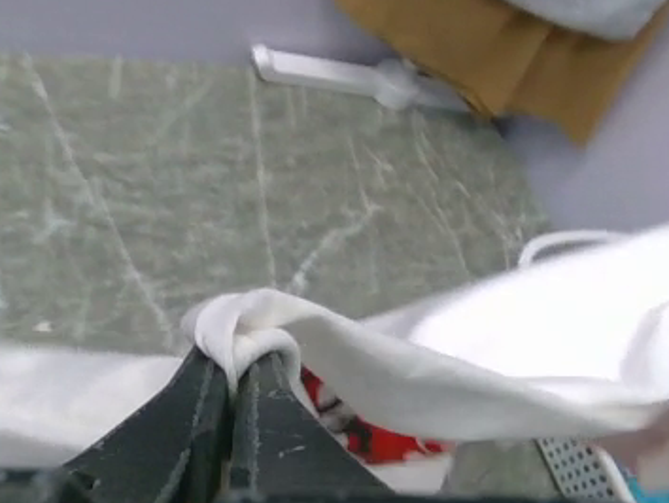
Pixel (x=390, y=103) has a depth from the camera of 875 mm.
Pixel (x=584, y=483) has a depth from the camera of 645 mm.
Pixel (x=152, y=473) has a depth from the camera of 77 mm.
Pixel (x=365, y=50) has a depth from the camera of 864 mm.
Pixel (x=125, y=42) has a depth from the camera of 715 mm.
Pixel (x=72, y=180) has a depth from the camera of 619 mm.
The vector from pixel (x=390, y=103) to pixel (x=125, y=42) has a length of 315 mm.
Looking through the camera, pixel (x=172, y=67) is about 753 mm away.
